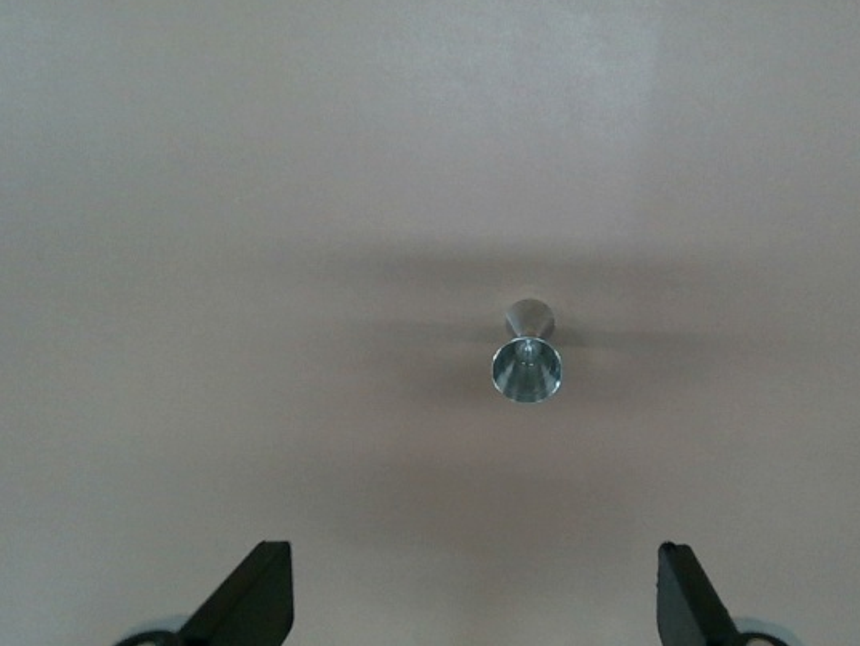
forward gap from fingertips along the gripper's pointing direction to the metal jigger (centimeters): 25
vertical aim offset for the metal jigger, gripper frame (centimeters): up: 1
